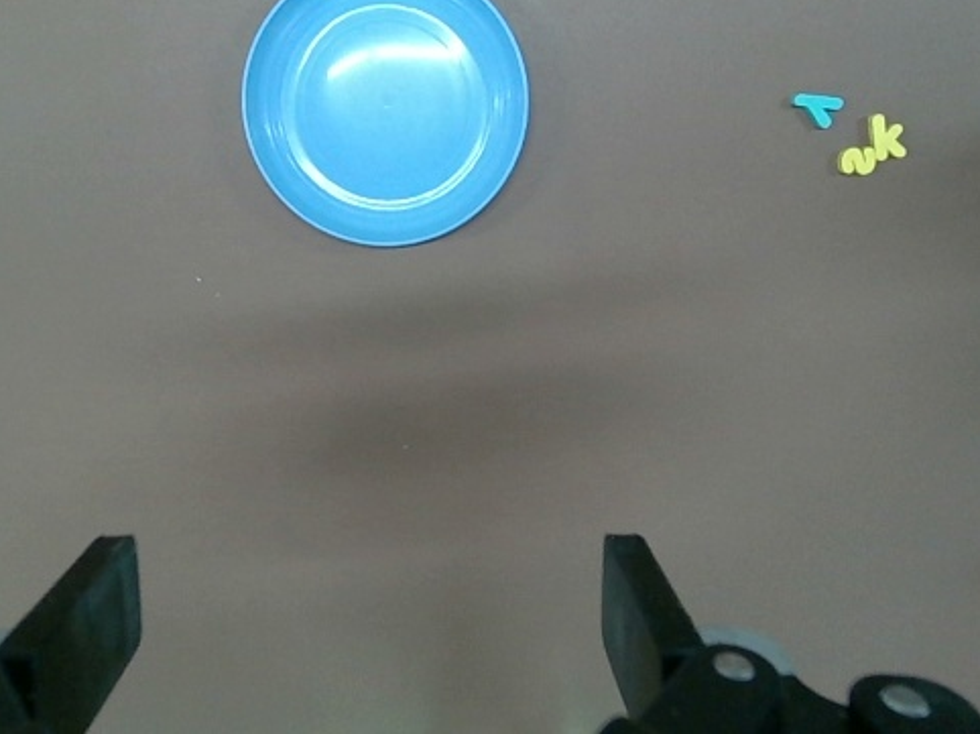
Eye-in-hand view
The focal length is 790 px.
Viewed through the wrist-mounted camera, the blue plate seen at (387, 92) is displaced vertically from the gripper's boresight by 14.2 cm up.
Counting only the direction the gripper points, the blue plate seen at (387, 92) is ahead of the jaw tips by 40.7 cm.
